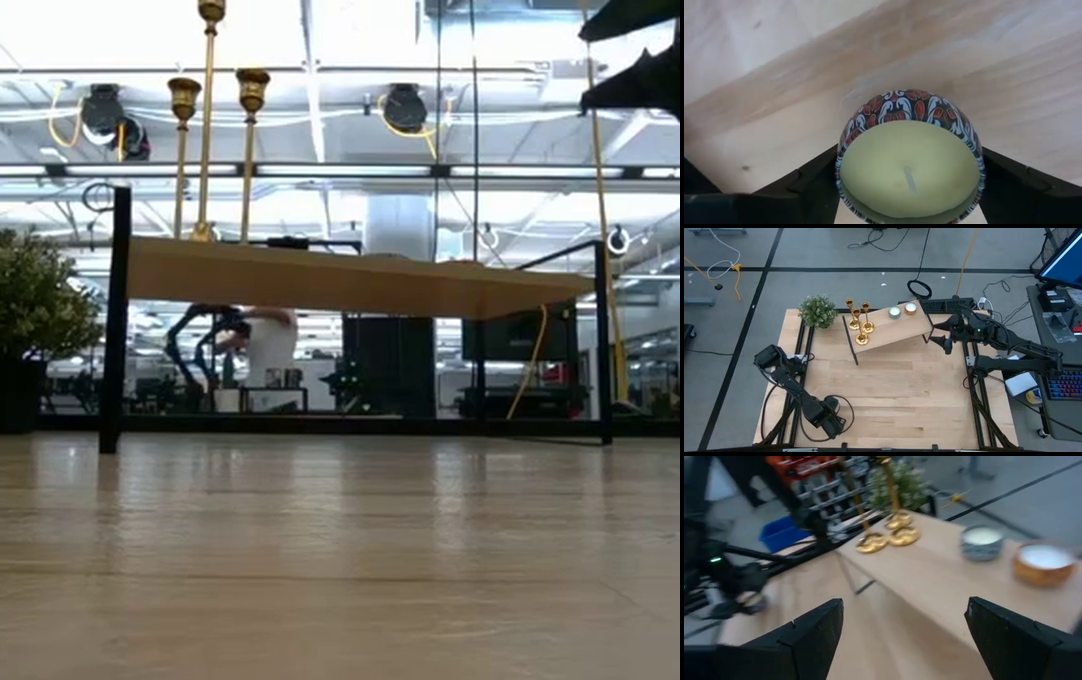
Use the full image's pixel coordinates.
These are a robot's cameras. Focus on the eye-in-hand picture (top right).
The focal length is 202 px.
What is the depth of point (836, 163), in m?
0.084
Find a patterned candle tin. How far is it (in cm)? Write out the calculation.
Location: (909, 155)
Endpoints: (837, 156), (982, 156)
Apparent size = 982 - 837 = 145 px
True size ~ 5.6 cm
Distance from the camera = focal length * true size / apparent size = 202 * 5.6 / 145 = 7.8 cm
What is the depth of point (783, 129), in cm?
12.9
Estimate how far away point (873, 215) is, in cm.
9.2
